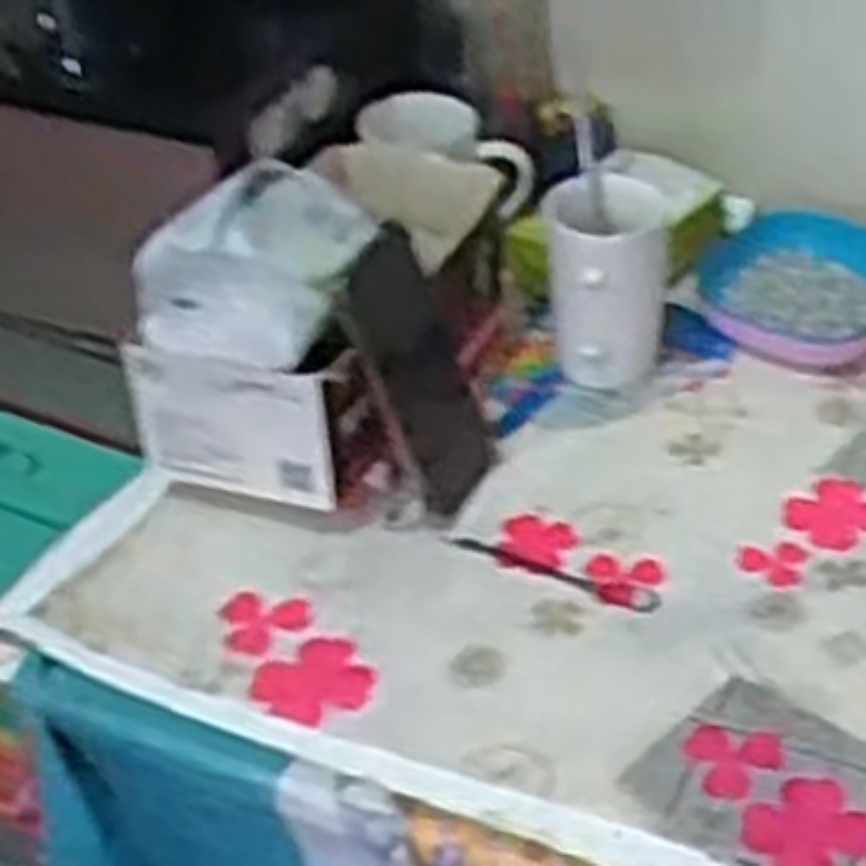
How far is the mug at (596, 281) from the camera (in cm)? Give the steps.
Opposite edges: (601, 172), (623, 390)
Physical span ~ 14.3 cm
Span in the image = sqrt((623 - 601)**2 + (390 - 172)**2) = 219 px
Focal length ~ 1720 px
Distance from the camera = focal length * physical span / span in the image = 1720 * 14.3 / 219 = 112.3 cm
